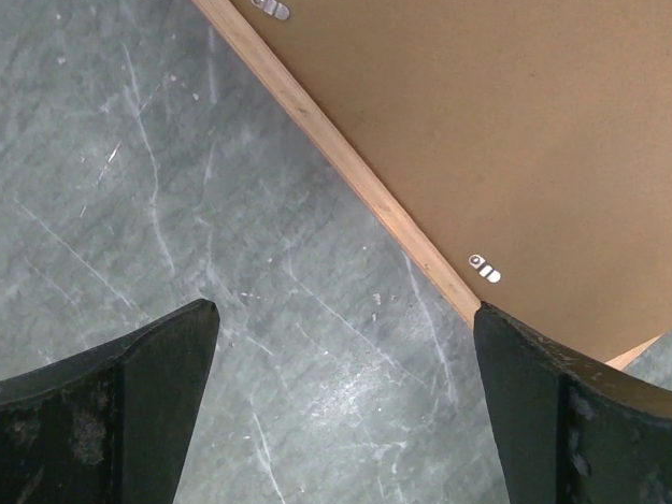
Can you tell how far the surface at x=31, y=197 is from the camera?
about 0.277 m
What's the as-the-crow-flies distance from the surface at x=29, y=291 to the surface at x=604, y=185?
about 0.340 m
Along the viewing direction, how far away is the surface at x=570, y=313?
about 0.285 m
